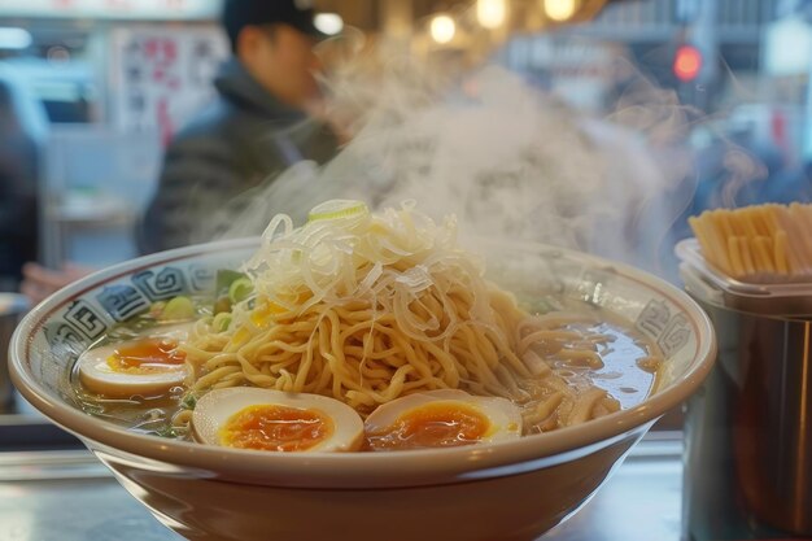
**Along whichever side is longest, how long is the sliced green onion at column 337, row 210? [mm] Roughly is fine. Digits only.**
23

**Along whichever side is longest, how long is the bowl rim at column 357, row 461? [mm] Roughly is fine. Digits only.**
177

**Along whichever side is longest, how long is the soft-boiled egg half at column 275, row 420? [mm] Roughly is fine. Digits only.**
55

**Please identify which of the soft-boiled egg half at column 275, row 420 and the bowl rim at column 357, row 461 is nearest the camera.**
bowl rim

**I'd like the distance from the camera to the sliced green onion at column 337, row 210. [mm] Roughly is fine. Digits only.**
477

